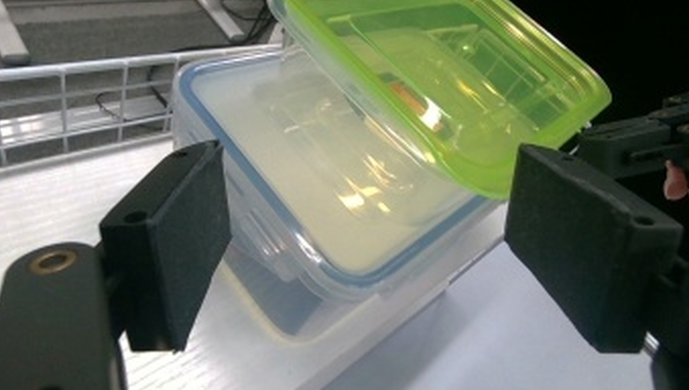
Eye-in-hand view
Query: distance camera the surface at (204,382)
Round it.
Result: Around 17 centimetres.
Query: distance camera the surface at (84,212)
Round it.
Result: Around 20 centimetres.
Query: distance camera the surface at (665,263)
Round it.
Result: Around 7 centimetres.
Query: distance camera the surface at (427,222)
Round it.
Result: Around 19 centimetres.
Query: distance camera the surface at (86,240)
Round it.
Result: Around 19 centimetres.
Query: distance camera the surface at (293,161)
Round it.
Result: Around 18 centimetres.
